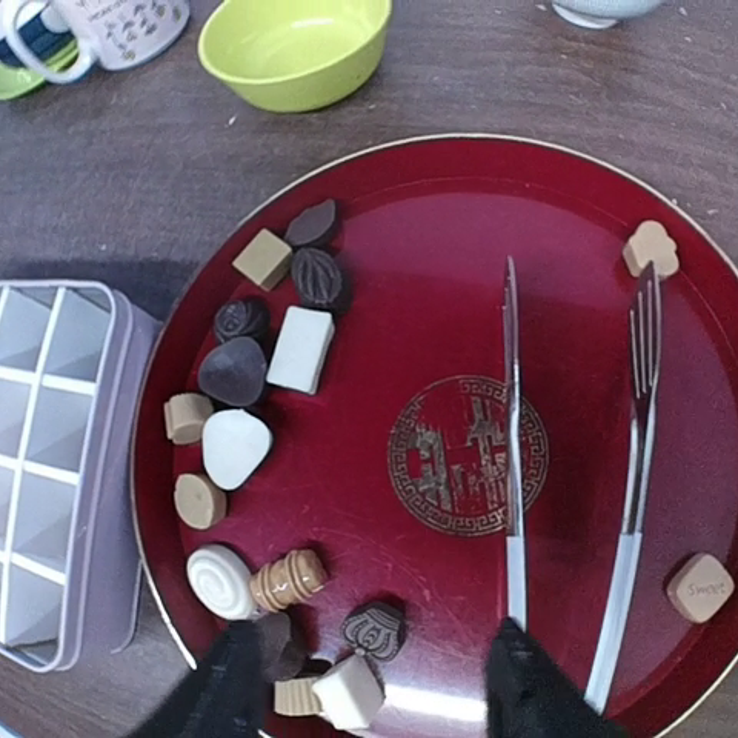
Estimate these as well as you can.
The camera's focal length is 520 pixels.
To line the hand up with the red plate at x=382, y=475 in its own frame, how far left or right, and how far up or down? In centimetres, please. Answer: right: 0.5cm, down: 4.7cm
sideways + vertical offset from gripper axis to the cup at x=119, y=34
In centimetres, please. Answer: left: 18.0cm, up: 18.7cm
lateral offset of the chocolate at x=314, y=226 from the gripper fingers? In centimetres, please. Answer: left: 2.7cm
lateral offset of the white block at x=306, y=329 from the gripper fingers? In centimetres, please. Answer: left: 2.8cm
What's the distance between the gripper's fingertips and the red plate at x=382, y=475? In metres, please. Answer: 0.132m
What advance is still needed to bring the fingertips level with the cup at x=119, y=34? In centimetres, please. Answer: 30.3cm
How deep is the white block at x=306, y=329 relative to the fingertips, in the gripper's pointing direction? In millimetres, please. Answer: 155mm
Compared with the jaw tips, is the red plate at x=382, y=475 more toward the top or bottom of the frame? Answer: top
